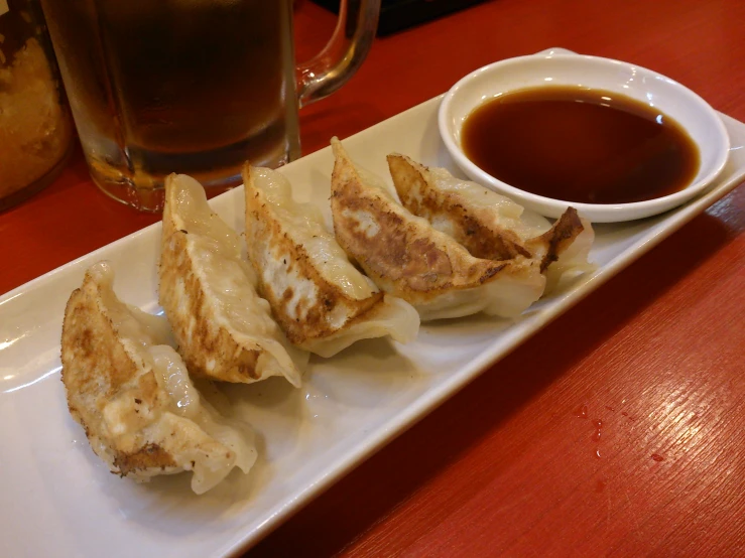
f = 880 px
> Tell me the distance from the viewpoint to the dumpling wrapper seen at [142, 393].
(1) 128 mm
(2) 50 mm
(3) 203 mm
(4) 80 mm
3
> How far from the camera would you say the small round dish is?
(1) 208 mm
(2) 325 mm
2
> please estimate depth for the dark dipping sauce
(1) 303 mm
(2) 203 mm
1
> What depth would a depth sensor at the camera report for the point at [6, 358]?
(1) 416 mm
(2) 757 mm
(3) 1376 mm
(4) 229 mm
4
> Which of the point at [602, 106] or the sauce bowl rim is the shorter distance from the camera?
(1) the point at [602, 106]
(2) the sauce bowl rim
2
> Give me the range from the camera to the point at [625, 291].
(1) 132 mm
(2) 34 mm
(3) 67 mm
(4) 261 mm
4
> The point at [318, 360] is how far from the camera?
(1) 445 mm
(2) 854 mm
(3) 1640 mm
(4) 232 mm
4
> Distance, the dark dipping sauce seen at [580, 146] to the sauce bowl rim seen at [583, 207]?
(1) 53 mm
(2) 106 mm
1
